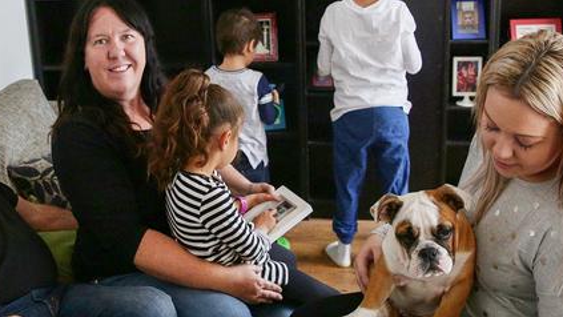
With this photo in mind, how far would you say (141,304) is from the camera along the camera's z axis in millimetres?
1807

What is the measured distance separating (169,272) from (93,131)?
0.42 m

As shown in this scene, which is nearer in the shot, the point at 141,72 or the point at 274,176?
the point at 141,72

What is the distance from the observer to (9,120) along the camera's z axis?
8.92ft

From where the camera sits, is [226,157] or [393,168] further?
[393,168]

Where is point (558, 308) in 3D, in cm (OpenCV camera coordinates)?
(47, 25, 126)

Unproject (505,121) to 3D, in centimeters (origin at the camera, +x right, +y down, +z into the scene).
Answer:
(39, -6, 130)

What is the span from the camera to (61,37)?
401 cm

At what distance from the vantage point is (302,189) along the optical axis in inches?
150

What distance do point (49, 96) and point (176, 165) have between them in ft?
7.70

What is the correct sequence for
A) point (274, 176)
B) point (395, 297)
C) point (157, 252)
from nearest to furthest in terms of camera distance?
point (395, 297) → point (157, 252) → point (274, 176)

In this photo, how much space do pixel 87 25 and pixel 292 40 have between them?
199 cm

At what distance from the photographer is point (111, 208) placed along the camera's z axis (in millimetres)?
1891

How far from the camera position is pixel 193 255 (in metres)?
1.94

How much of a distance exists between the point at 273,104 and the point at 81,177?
5.09 ft

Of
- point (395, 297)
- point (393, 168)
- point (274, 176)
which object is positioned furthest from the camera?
point (274, 176)

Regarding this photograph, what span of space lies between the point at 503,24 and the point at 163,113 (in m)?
2.57

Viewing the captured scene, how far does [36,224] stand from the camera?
2174 mm

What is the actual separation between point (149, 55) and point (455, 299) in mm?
1181

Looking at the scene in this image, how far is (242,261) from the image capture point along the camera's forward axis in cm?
201

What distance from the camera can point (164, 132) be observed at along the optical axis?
1863 millimetres

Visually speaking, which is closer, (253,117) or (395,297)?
(395,297)

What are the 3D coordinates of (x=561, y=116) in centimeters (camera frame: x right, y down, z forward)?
(47, -7, 125)
